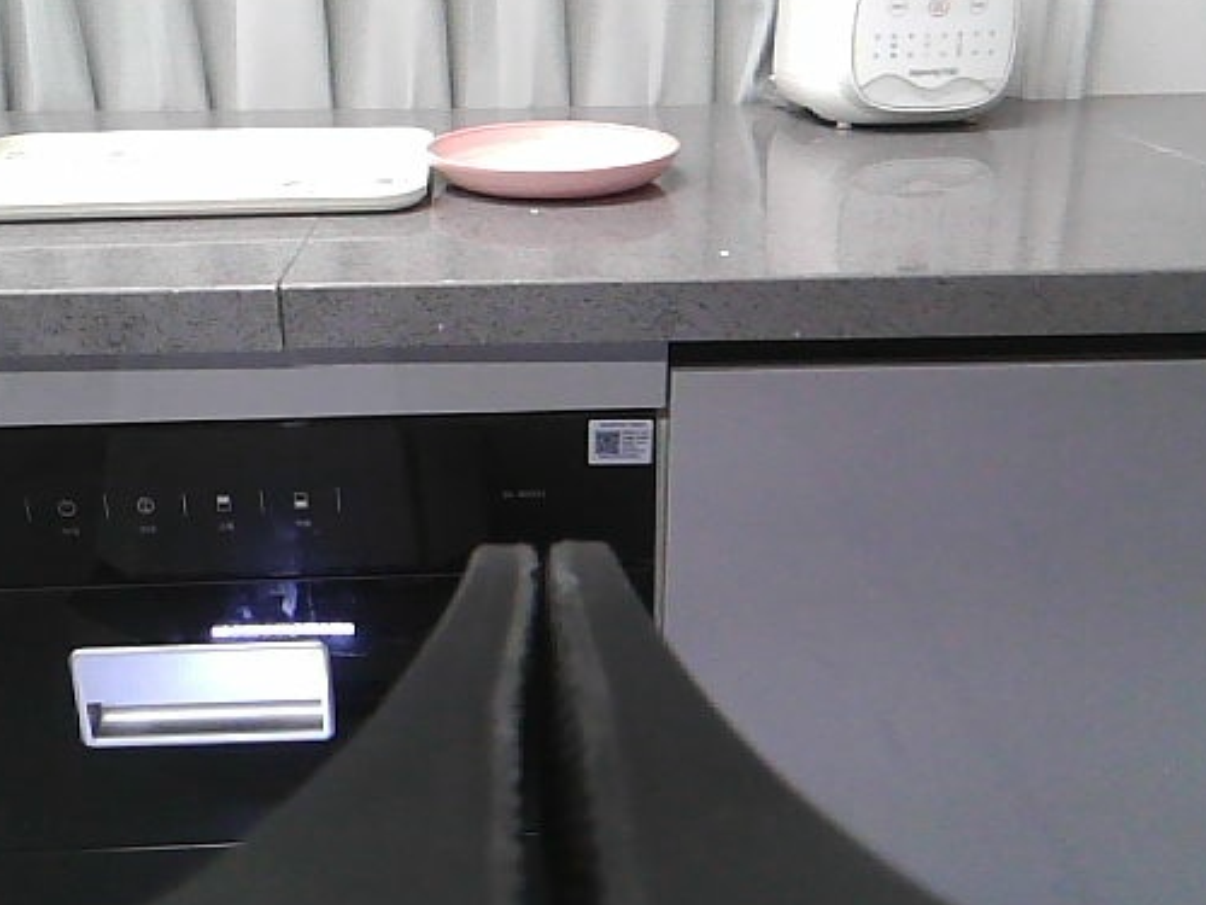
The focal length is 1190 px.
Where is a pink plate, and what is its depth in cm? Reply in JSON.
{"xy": [514, 160], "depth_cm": 96.6}
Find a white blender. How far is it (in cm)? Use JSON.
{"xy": [896, 22], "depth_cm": 106.8}
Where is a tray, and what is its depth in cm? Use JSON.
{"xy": [6, 191], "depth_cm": 89.1}
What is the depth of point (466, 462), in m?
0.745
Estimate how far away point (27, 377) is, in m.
0.709
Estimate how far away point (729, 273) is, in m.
0.709
